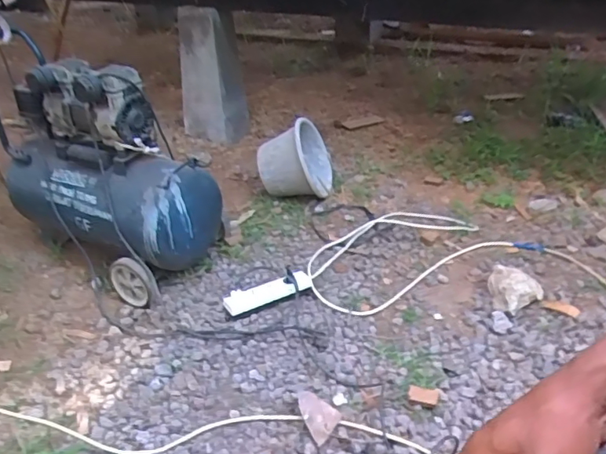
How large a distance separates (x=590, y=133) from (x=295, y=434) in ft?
5.481

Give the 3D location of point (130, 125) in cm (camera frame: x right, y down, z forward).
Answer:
(-42.6, -25.2, 132.2)

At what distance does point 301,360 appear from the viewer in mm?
1263

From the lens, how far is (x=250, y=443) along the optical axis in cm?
107.3

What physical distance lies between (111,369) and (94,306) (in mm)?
255

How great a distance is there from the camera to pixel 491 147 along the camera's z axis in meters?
2.115

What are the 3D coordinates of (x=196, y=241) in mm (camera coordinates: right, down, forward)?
(-284, 40, 1430)

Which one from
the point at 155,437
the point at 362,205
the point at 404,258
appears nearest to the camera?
the point at 155,437

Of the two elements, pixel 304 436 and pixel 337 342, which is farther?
pixel 337 342

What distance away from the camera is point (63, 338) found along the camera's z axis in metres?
1.338

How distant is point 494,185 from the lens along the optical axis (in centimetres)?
193.5

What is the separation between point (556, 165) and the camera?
197.7 cm

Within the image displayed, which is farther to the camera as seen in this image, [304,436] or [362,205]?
[362,205]

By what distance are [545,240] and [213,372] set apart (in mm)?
1075

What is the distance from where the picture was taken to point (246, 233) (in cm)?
171.4

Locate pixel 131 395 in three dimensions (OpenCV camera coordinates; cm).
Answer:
(-38.0, 37.4, 118.6)

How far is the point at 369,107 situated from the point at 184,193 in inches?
57.84

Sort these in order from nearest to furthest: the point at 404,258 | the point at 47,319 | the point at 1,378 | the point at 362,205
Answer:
the point at 1,378
the point at 47,319
the point at 404,258
the point at 362,205

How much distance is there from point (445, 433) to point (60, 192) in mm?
1118

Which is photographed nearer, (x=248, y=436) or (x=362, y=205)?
(x=248, y=436)

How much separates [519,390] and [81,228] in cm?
116.6

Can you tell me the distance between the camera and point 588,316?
1349 millimetres

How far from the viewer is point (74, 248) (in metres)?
1.580
